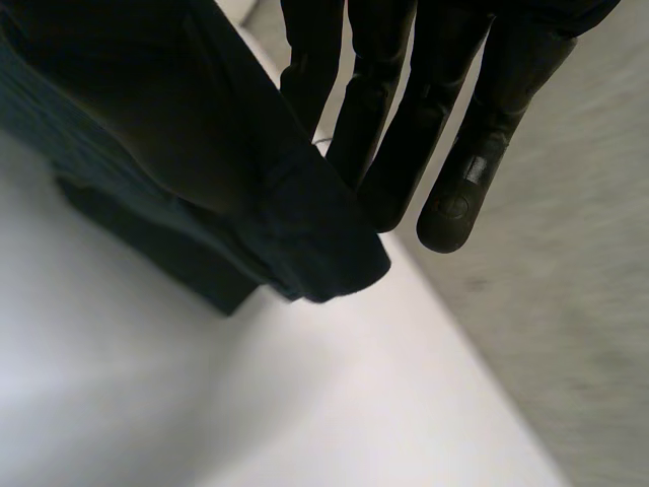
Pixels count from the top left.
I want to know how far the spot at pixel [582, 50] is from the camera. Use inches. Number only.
21.9
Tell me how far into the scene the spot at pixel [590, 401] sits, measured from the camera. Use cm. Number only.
56.5
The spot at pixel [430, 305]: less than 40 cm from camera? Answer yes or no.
no
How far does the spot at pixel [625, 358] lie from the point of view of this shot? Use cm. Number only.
53.9
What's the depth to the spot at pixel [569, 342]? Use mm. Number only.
577
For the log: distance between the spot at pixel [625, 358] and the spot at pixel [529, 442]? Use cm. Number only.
18.2
